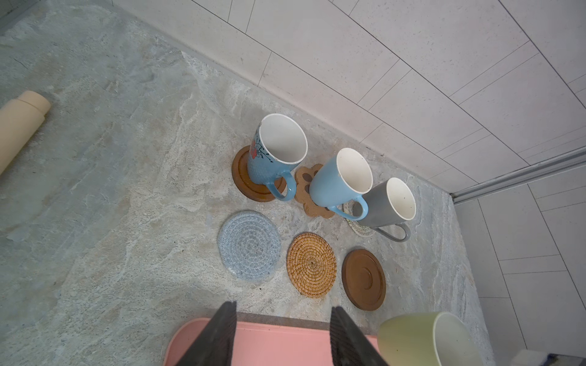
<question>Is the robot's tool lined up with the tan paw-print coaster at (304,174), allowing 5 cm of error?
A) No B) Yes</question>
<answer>A</answer>
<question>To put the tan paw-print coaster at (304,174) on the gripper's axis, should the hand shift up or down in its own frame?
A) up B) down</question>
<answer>B</answer>
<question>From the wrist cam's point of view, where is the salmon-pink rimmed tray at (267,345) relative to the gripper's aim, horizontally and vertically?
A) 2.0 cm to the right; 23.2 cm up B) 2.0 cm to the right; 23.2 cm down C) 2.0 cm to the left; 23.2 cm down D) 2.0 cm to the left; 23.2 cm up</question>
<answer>C</answer>
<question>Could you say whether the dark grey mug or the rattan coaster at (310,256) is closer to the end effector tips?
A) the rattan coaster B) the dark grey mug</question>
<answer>A</answer>
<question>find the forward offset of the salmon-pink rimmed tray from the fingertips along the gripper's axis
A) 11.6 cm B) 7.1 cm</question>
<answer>A</answer>
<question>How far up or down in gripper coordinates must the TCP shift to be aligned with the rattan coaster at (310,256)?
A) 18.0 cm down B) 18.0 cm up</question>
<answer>A</answer>
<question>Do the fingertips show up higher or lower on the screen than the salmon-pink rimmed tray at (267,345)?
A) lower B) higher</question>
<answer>B</answer>
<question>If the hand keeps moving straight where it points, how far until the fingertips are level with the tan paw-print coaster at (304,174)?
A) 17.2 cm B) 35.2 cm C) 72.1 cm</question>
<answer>B</answer>
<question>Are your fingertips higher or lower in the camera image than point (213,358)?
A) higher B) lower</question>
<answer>A</answer>
